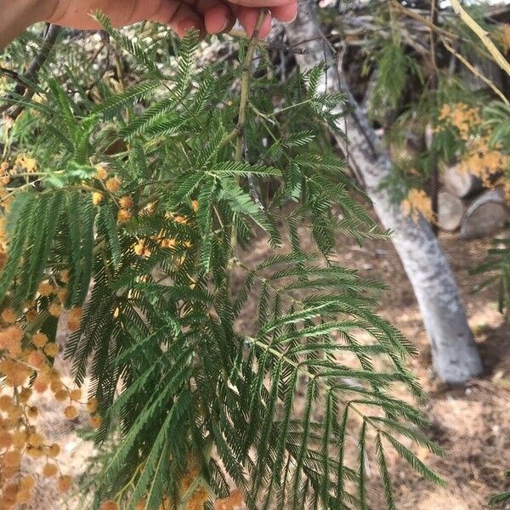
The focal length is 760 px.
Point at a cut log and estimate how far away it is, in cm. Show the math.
Pixel: (484, 215)
Edges: (463, 238), (503, 194)
Size in pixels = sqrt((503 - 463)^2 + (238 - 194)^2) = 59 px
Physical size: about 22.0 cm
Distance from the camera = focal length * physical size / size in pixels = 760 * 22.0 / 59 = 283.4 cm
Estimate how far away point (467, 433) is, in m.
2.140
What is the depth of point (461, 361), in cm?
226.7
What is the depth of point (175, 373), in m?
1.157
